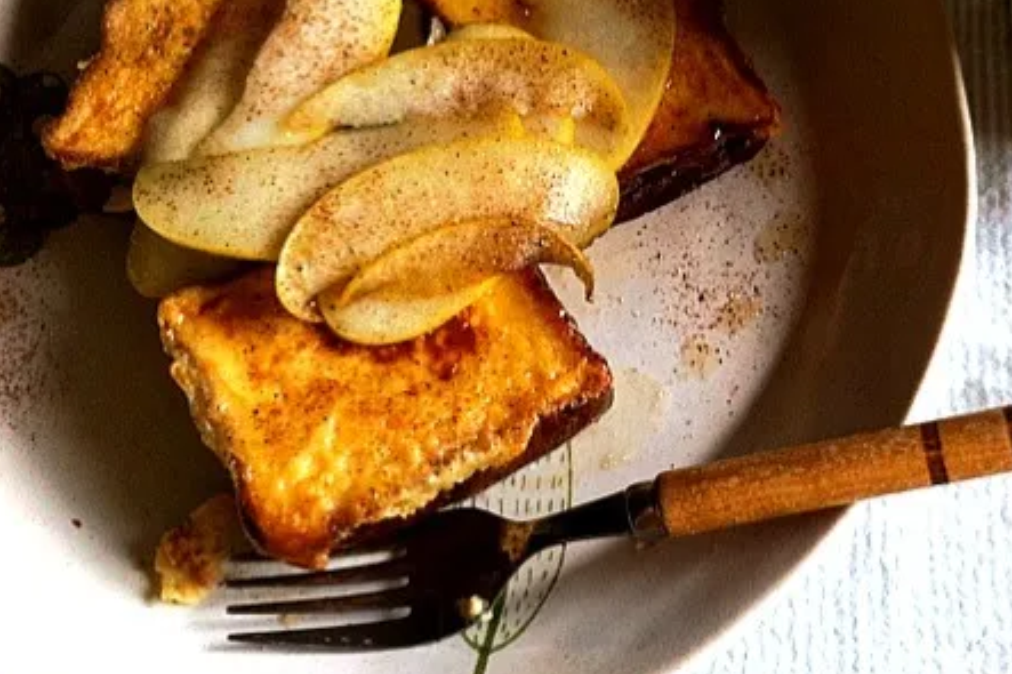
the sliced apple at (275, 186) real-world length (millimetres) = 71
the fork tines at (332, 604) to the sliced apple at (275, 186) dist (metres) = 0.080
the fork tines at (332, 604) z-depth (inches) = 16.2
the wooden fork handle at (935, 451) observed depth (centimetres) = 39.6
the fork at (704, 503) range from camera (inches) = 15.6
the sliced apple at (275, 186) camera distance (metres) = 0.420
